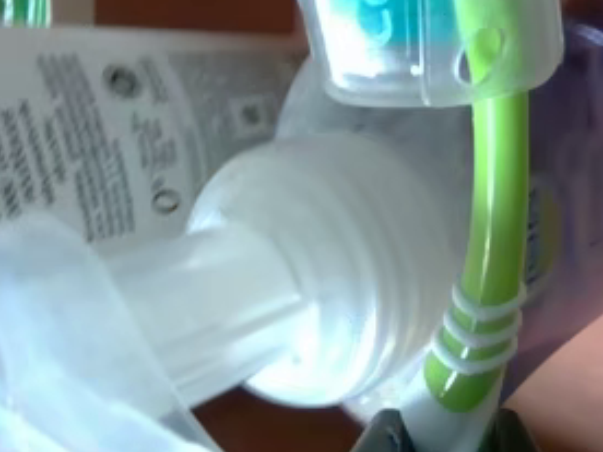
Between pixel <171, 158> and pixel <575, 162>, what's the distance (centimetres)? Somewhere around 8.6cm.
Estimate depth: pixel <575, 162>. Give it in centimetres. 14.7cm or so.
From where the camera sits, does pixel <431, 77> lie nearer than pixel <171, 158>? Yep.
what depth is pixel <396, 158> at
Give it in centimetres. 10.9cm or so.
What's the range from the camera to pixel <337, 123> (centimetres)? Roughly 12.0cm from the viewpoint.
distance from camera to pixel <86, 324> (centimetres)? 9.4cm, roughly.
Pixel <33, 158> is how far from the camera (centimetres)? Maybe 14.0cm.
